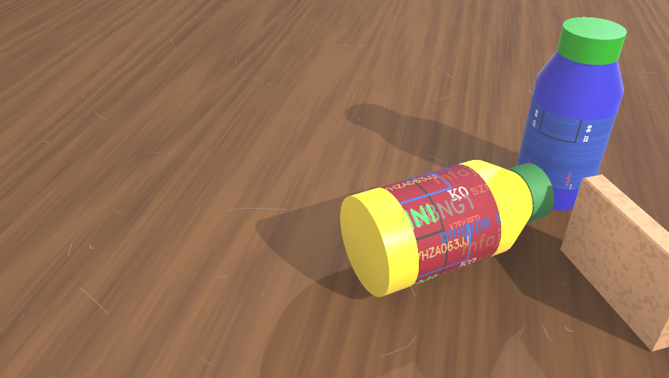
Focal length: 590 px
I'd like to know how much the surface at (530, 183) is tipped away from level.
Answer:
28°
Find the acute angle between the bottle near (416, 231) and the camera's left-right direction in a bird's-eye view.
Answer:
26°
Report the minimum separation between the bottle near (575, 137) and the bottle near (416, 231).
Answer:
1.7 cm
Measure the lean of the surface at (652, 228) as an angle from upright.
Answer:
90°
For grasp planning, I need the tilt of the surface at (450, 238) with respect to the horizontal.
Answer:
64°
